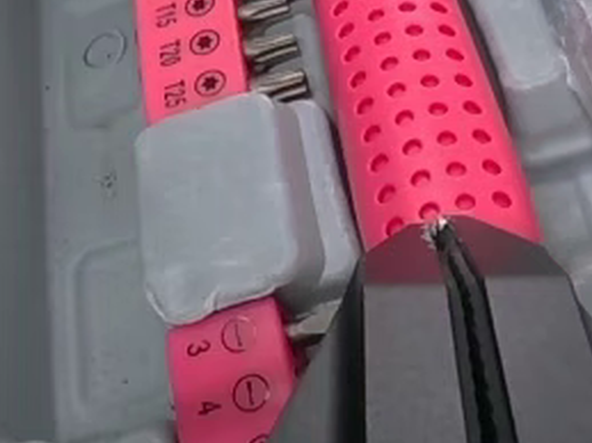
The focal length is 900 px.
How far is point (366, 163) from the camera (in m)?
0.121
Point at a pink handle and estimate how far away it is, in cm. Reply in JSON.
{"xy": [421, 124], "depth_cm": 11.9}
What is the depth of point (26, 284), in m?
0.135
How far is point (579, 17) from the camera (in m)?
0.126
